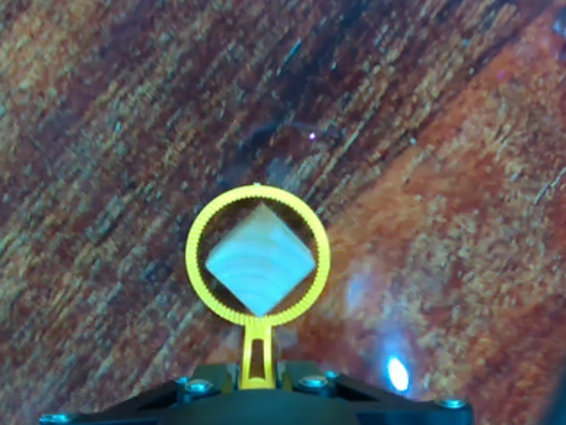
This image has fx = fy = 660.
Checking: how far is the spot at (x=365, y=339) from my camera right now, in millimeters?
About 287 mm.
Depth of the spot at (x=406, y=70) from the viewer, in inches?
About 10.9 in.
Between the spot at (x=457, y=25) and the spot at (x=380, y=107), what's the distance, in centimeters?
About 4.6 cm.
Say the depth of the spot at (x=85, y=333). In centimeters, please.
About 28.1 cm.
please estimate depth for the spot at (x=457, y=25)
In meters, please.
About 0.275 m.
